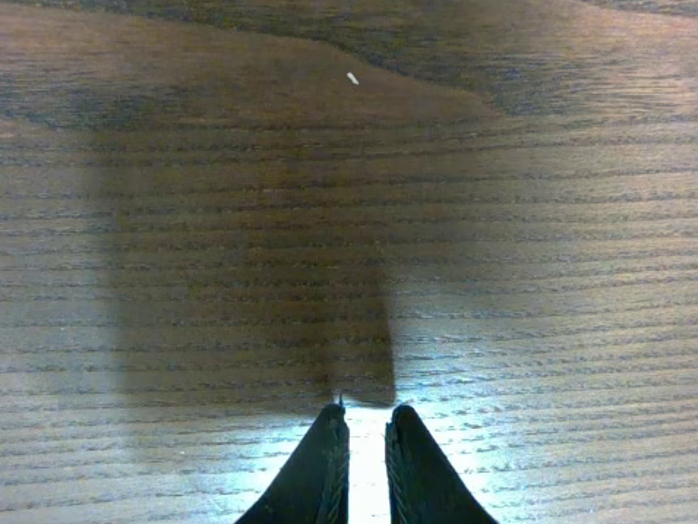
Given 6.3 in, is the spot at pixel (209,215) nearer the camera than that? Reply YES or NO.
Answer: YES
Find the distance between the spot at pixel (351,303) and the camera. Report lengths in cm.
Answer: 10
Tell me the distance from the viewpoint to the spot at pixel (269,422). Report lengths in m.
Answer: 0.10
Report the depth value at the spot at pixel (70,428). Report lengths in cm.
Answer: 10
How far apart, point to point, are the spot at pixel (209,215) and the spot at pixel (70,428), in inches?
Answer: 2
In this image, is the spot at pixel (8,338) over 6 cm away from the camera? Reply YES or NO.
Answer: YES
